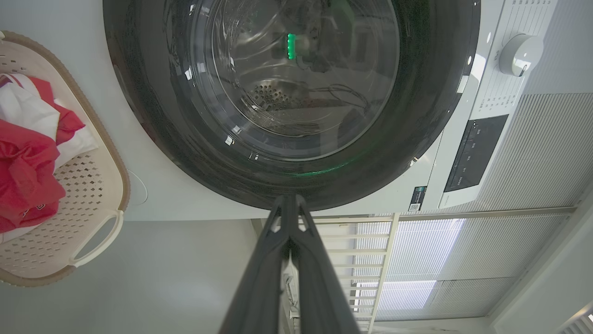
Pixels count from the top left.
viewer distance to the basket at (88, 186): 40 cm
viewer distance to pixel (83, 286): 47 cm
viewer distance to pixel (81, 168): 39 cm
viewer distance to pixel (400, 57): 32 cm
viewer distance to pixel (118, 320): 56 cm
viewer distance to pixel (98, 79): 36 cm
